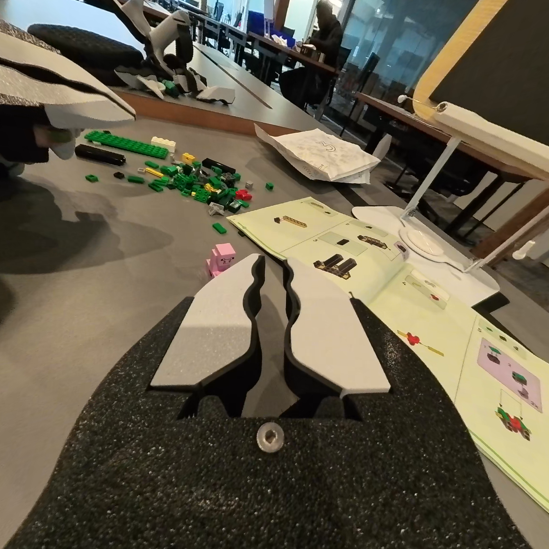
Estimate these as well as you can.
Give me the range from the camera to point <499, 484>. Answer in a sentence.

The depth of point <499, 484> is 164mm.

I need the actual distance from the seated person at <323, 36> to the desk at <85, 299>, not the on-screen one. Answer in a sentence.

The distance from the seated person at <323, 36> to the desk at <85, 299> is 3986mm.

Quick one: depth of the pink pig at <221, 258>? Answer in a sentence.

The camera sees the pink pig at <221, 258> at a depth of 186mm.

Give me the range from the camera to the seated person at <323, 36>. Answer in a sentence.

In camera coordinates, the seated person at <323, 36> has a depth of 2826mm.

